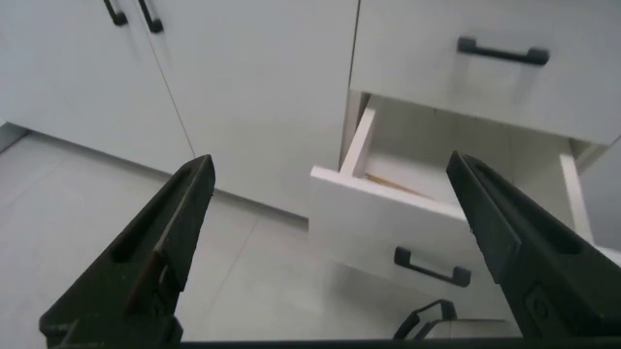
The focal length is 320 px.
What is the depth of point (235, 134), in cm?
67.9
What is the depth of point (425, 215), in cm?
37.9
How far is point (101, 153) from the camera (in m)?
1.057
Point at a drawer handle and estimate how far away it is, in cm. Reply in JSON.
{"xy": [536, 57], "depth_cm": 36.6}
